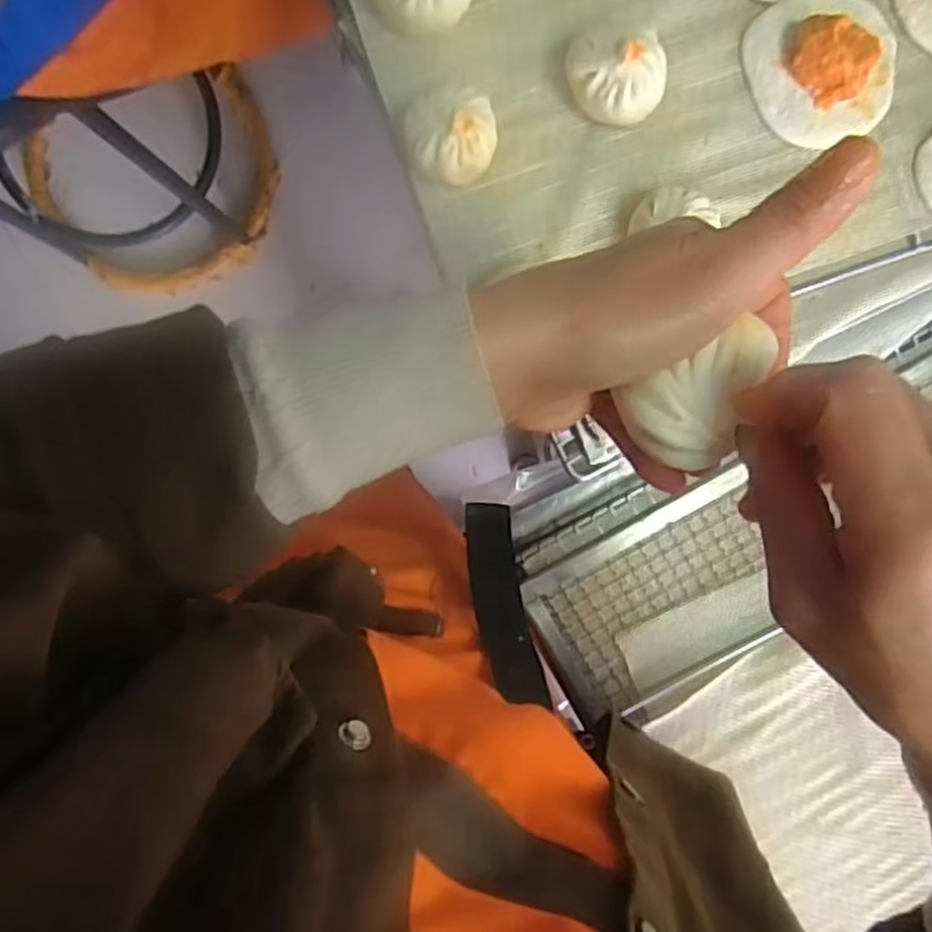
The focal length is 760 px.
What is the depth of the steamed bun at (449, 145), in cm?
44.3
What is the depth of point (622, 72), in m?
0.419
